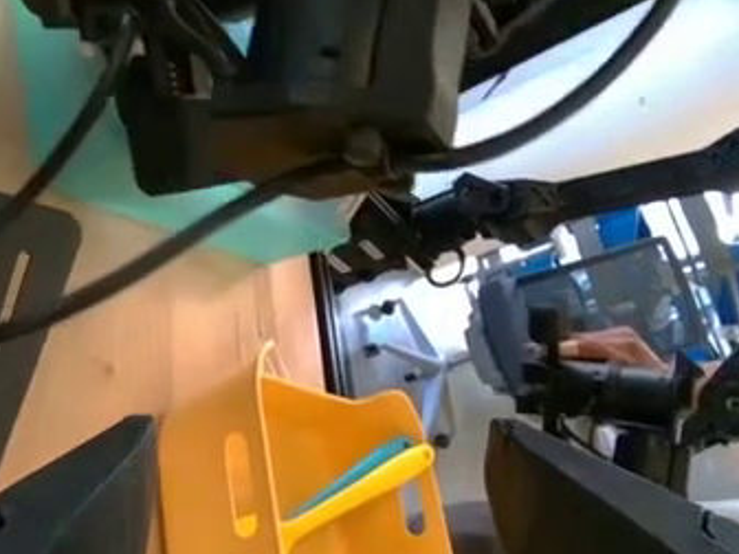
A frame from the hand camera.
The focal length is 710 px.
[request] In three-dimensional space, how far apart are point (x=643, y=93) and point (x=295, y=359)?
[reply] Approximately 321.1cm
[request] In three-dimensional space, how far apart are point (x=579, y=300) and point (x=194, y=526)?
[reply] Approximately 293.8cm
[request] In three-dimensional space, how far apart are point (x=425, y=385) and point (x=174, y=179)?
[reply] Approximately 276.6cm
